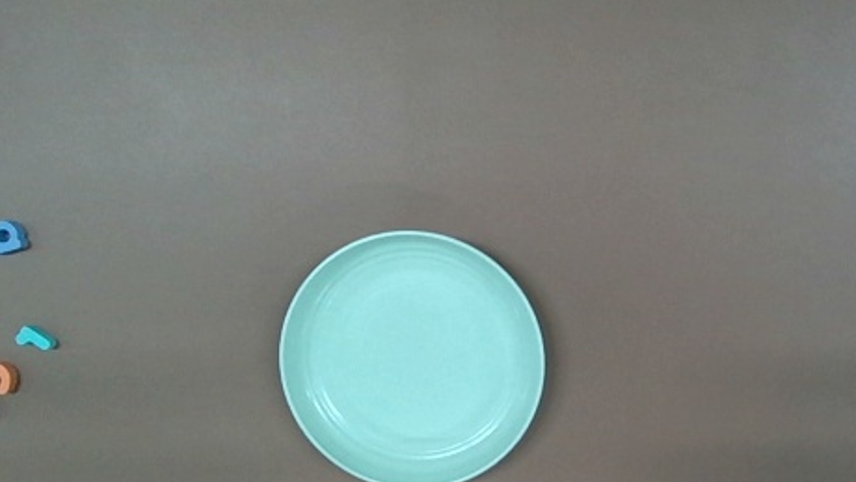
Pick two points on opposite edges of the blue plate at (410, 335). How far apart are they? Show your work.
Physical size ≈ 19.9 cm
Edges: (280, 360), (544, 360)
Apparent size = 544 − 280 = 264 px
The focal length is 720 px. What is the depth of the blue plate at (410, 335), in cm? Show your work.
Depth = focal length × physical size ÷ apparent size = 720 × 19.9 ÷ 264 = 54.3 cm
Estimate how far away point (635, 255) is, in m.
0.55
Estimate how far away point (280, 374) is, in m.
0.57
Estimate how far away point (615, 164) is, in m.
0.54
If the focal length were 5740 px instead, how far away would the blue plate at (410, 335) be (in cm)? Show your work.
Depth = focal length × physical size ÷ apparent size = 5740 × 19.9 ÷ 264 = 432.7 cm
